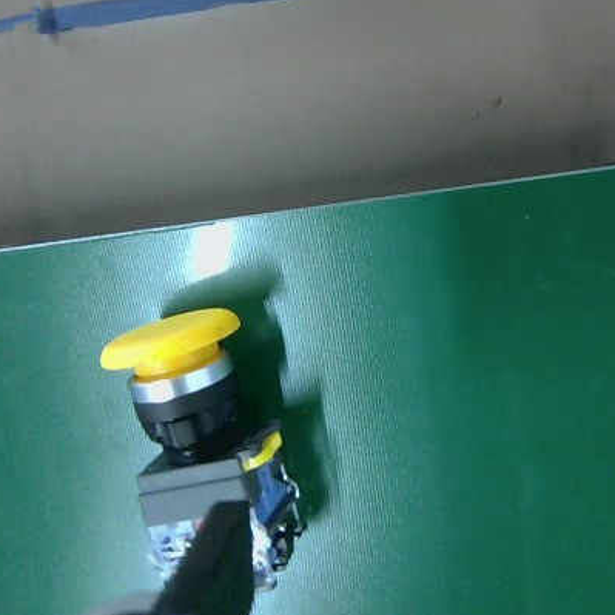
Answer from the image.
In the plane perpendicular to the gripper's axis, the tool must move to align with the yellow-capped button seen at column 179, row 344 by 3.1 inches left and 1.1 inches up.
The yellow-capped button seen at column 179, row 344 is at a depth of 8.1 inches.
